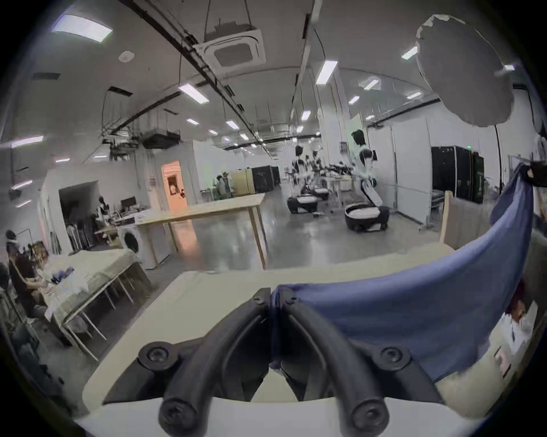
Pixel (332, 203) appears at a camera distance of 4.2 m.
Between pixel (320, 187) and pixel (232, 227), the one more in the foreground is pixel (232, 227).
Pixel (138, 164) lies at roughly 5.3 m from the camera.
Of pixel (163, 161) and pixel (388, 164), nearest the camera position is pixel (388, 164).
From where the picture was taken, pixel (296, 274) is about 0.9 m away.
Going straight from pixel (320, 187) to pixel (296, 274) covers 4.6 m.
